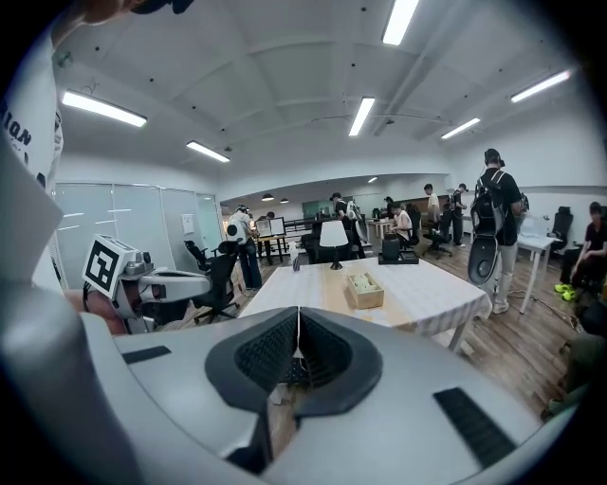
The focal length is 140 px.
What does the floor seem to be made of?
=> Wood or wood-look planks
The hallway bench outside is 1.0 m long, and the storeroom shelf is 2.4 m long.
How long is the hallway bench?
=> 1.0 m
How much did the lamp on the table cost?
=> I can't tell the lamp's price from a photo.
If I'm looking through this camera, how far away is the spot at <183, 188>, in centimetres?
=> 295cm.
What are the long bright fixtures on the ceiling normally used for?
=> Lighting the room
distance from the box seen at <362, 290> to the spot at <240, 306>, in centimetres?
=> 201cm.
